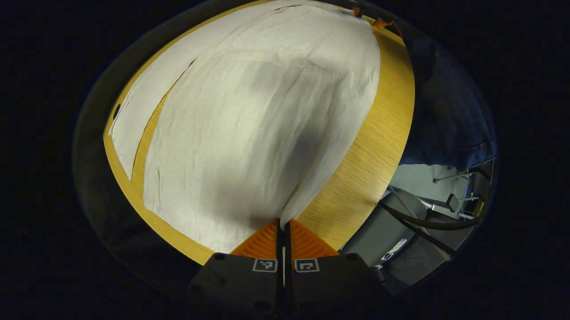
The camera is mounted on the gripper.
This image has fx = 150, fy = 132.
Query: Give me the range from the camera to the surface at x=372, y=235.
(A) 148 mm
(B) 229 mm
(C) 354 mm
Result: (C) 354 mm
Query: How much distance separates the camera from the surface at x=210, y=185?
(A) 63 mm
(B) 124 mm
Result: (B) 124 mm
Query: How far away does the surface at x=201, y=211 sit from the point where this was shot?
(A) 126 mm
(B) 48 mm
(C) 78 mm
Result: (A) 126 mm
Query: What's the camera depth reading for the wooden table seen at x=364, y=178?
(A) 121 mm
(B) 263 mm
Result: (A) 121 mm
